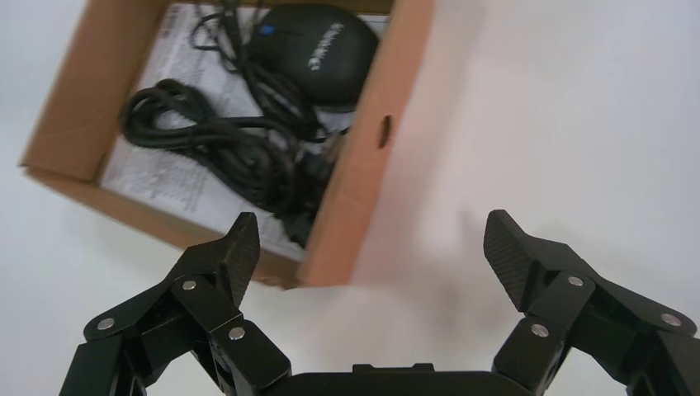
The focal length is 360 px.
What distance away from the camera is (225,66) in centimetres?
26.1

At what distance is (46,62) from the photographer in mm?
335

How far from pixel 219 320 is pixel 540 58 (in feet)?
0.666

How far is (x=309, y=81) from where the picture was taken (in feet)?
0.682

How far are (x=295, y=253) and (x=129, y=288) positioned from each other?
138 mm

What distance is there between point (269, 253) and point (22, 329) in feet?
0.771

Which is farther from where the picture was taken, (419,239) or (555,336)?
(419,239)

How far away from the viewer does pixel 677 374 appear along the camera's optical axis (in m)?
0.075

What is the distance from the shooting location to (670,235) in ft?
0.540

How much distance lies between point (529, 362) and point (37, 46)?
18.47 inches

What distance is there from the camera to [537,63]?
195 mm

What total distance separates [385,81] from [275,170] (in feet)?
0.243

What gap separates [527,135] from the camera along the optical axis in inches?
7.51

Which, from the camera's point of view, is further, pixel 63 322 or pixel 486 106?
pixel 63 322

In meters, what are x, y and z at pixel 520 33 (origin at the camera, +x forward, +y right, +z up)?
(0.200, 0.094, 0.095)

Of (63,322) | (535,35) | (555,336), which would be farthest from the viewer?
(63,322)

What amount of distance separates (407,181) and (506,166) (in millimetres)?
54

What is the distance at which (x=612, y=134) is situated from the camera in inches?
7.01

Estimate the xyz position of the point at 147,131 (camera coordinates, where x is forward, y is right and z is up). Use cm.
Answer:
(24.7, -14.2, 4.9)

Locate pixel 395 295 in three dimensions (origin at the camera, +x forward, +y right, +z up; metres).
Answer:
(0.201, 0.024, -0.052)

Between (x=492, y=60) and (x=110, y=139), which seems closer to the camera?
(x=492, y=60)

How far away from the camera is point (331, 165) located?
7.89 inches

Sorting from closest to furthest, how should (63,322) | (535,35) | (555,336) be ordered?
(555,336) < (535,35) < (63,322)
